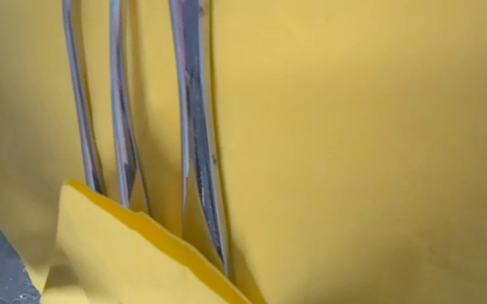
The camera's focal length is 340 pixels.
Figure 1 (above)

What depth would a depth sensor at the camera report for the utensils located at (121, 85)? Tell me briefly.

11.3 cm, roughly.

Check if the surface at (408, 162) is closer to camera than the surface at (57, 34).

Yes

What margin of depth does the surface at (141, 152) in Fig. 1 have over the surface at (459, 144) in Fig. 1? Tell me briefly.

by 4.7 cm

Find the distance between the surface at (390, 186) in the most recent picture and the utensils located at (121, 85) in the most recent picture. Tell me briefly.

About 8.5 cm, straight-line.

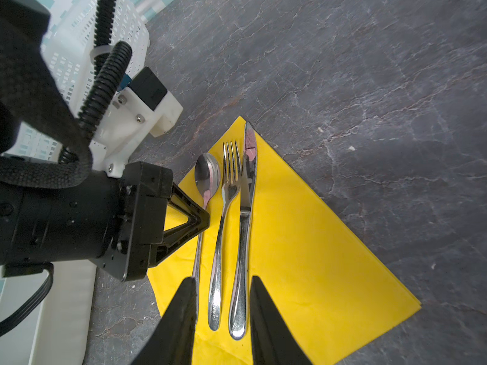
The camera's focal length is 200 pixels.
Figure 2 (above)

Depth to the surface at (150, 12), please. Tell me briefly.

Estimated at 43.6 cm.

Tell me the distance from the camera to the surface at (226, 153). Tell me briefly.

About 22.5 cm from the camera.

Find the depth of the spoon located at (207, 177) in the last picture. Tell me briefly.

Looks like 22.3 cm.

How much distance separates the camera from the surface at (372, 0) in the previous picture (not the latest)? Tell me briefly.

Around 7.3 cm.

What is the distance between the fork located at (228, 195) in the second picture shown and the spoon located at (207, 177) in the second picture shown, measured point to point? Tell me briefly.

My estimate is 3.1 cm.

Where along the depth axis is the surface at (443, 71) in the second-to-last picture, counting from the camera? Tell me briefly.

It's about 6.7 cm away.

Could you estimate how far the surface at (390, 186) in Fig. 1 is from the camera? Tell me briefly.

I'd estimate 7.4 cm.

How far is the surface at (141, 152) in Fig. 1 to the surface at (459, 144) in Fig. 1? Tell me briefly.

approx 9.0 cm

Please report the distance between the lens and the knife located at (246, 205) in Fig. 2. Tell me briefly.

The depth is 20.0 cm.

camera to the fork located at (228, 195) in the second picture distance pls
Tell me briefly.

21.3 cm or so.

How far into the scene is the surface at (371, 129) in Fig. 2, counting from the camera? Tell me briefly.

I'd say 17.1 cm.

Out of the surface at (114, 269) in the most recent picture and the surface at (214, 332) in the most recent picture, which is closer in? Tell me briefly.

Closer: the surface at (114, 269) in the most recent picture

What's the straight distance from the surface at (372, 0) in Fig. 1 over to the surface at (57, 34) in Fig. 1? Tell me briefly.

It comes to 11.0 cm.

